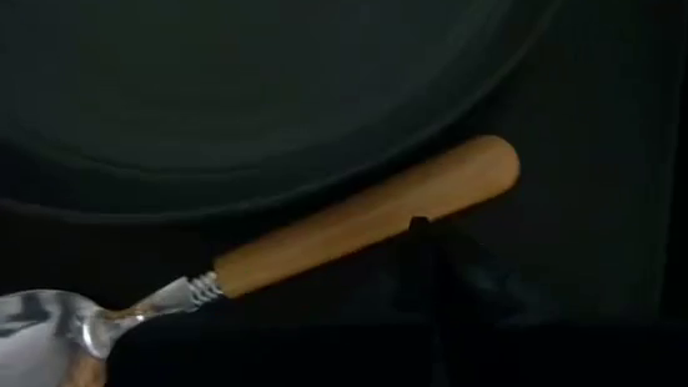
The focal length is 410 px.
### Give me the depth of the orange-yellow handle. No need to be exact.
Roughly 12 cm

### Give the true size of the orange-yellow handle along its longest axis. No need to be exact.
Roughly 10 cm

